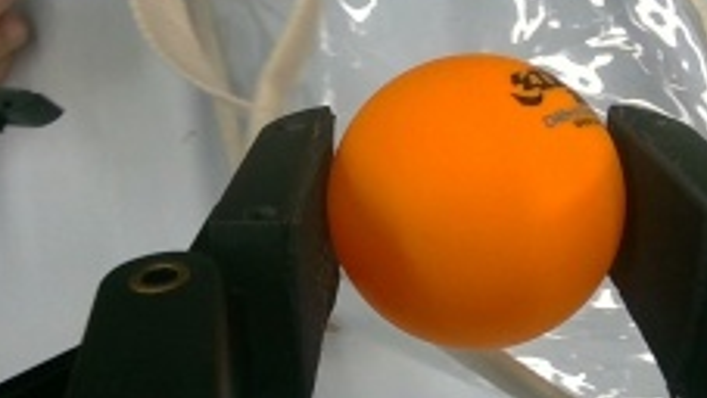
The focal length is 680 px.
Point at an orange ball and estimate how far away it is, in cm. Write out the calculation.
Location: (474, 188)
Endpoints: (372, 97), (579, 304)
Size in the image = sqrt((579 - 372)^2 + (304 - 97)^2) = 293 px
True size ≈ 4.2 cm
Distance = focal length * true size / size in the image = 680 * 4.2 / 293 = 9.7 cm
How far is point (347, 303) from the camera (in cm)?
32.1
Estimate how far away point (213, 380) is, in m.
0.060
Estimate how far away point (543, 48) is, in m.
0.340
